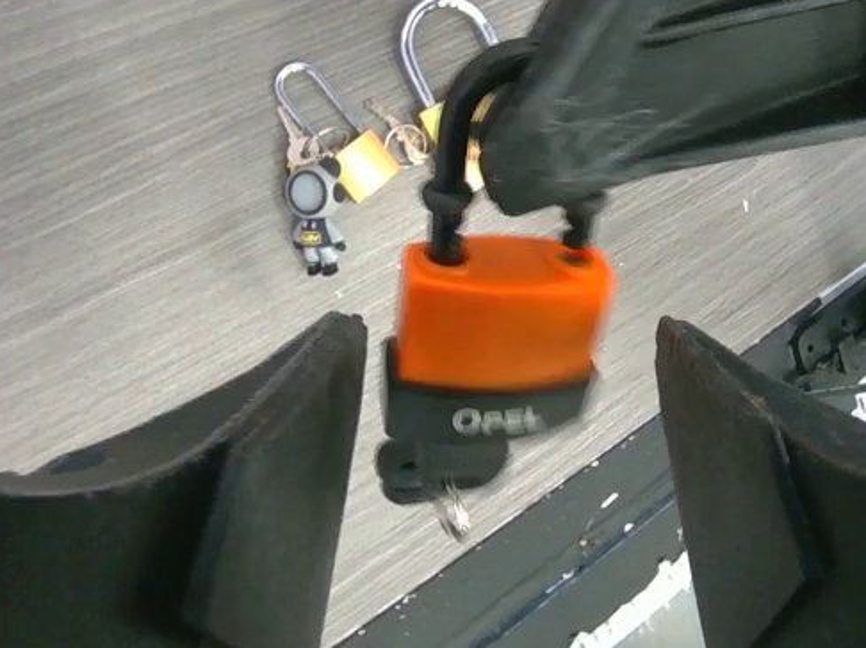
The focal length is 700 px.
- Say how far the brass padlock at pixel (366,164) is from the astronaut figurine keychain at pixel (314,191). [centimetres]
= 3.0
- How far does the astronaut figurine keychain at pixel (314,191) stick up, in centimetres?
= 2.5
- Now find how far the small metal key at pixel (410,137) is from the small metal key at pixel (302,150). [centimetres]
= 5.9
